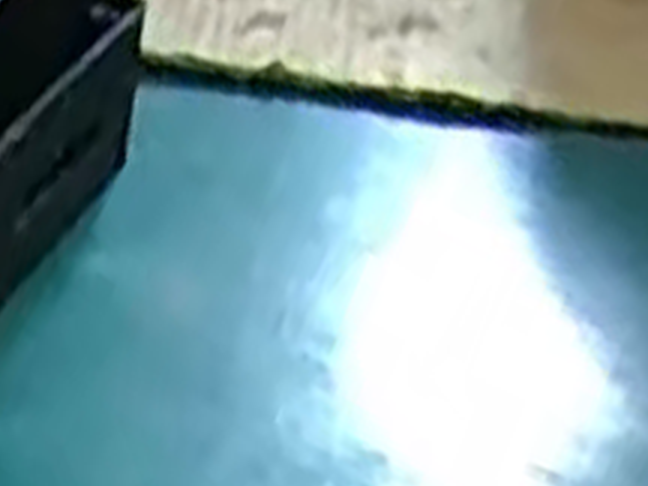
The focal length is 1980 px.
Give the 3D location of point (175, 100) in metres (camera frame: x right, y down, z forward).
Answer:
(-0.051, -0.049, 0.677)

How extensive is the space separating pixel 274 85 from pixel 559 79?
115 millimetres

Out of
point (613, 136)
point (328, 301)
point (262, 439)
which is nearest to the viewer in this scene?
point (262, 439)

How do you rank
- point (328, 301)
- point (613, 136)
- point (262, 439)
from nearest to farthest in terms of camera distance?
point (262, 439), point (328, 301), point (613, 136)

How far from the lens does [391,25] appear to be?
729mm

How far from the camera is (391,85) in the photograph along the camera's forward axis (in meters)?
0.686

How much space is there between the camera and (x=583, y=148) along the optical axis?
2.198ft

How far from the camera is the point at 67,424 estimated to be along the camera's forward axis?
1.681 feet

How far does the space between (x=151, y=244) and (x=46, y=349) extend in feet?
0.215

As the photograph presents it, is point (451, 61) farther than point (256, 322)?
Yes

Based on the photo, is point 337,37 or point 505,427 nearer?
point 505,427

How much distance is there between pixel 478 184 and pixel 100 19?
0.467 feet

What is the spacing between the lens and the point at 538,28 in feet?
2.437

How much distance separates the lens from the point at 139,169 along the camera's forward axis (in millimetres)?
620

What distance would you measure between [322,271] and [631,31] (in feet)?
0.634

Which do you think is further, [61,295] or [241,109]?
[241,109]

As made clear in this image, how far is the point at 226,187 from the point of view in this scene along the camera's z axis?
0.635 metres

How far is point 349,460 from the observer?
516 mm

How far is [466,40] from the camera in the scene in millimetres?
721

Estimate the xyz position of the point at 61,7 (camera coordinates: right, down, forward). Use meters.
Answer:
(-0.076, -0.069, 0.573)

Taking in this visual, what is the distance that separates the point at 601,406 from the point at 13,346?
6.40 inches

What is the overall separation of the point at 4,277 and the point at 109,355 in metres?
0.036

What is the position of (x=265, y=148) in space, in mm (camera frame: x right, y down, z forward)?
(-19, -31, 658)
